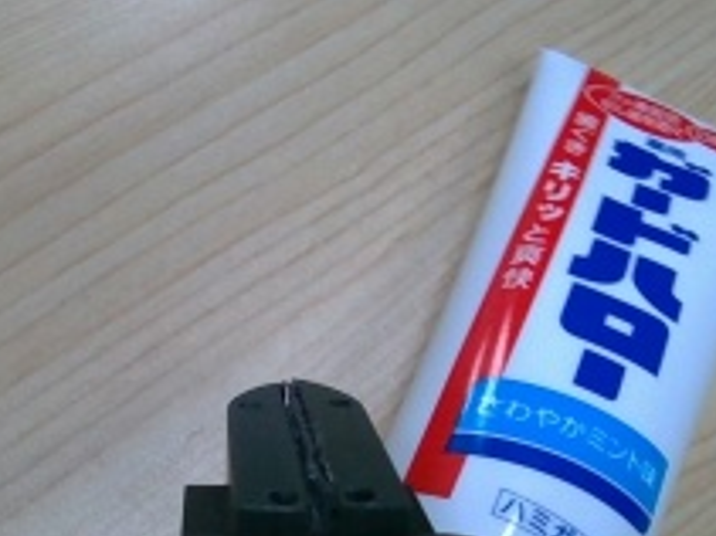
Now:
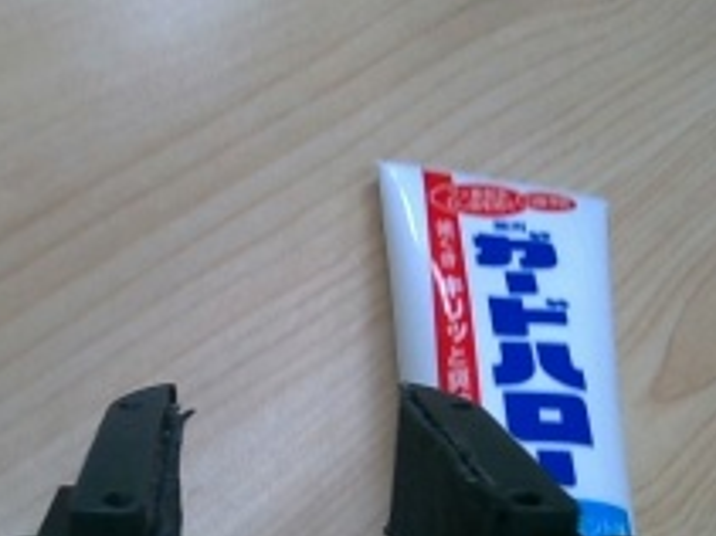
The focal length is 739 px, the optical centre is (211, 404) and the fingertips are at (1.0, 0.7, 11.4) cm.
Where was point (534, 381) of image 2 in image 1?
[617, 287]
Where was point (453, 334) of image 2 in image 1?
[543, 211]
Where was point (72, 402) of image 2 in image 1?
[51, 332]
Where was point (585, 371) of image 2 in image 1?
[685, 305]
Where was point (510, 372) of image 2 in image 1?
[592, 267]
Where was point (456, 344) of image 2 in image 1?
[542, 222]
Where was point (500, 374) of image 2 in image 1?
[579, 266]
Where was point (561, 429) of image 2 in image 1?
[627, 342]
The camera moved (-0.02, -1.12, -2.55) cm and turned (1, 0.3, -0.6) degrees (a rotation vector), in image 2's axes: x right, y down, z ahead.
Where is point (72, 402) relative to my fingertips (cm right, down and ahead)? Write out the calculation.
Same point in image 1: (51, 332)
Lens distortion: small
With the camera's turn undone = (51, 332) rotated by (-1, -0.3, 0.6) degrees = (48, 343)
Disparity in y = 343 - 402 = -59 px
Pixels from centre = 343 - 404 = -61 px
Depth = (focal length * move down - pixels from centre * move ahead) / disparity = (739 * (-1.12) - (-61) * (-2.55)) / (-59) = (-827.68 - 155.55) / (-59) = -983.23 / (-59) = 16.7 cm
Right of the camera = (x - centre x) * depth / focal length = (72 - 211) * 16.7 / 739 = -3.1 cm
Down from the camera = (y - centre y) * depth / focal length = (402 - 404) * 16.7 / 739 = 0.0 cm
Offset = (right, down, depth) - fingertips = (-3.1, 0.0, 16.7) - (1.0, 0.7, 11.4) = (-4.1, -0.7, 5.3) cm
Between the fingers? no
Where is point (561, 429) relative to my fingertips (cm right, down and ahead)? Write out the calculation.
Same point in image 1: (627, 342)
Lens distortion: small
With the camera's turn undone = (627, 342) rotated by (-1, -0.3, 0.6) degrees = (622, 359)
Disparity in y = 359 - 429 = -70 px
Pixels from centre = 359 - 404 = -45 px
Depth = (focal length * move down - pixels from centre * move ahead) / disparity = (739 * (-1.12) - (-45) * (-2.55)) / (-70) = (-827.68 - 114.75) / (-70) = -942.43 / (-70) = 13.5 cm
Right of the camera = (x - centre x) * depth / focal length = (561 - 211) * 13.5 / 739 = 6.4 cm
Down from the camera = (y - centre y) * depth / focal length = (429 - 404) * 13.5 / 739 = 0.5 cm
Offset = (right, down, depth) - fingertips = (6.4, 0.5, 13.5) - (1.0, 0.7, 11.4) = (5.4, -0.2, 2.1) cm
Between the fingers? no
